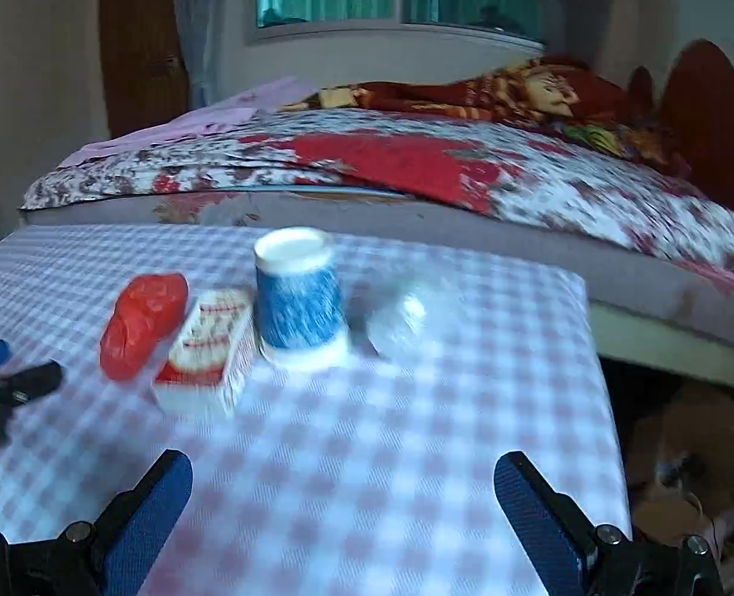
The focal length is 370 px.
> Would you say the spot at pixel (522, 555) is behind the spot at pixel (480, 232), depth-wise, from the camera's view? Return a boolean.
false
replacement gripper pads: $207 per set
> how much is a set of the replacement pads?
$207 per set
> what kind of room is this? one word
Bedroom
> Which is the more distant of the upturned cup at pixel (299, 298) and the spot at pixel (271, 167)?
the spot at pixel (271, 167)
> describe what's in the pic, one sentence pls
A red object, a red and white box, a blue and white cup and a clear crinkled plastic item sit in a row in front of a gripper, with a floral-covered bed in the background.
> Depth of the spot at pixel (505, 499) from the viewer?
roughly 9.3 cm
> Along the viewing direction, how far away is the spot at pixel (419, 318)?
roughly 24.9 cm
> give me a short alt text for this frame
A robot gripper faces a few small items on a checked cloth, with a bed behind.
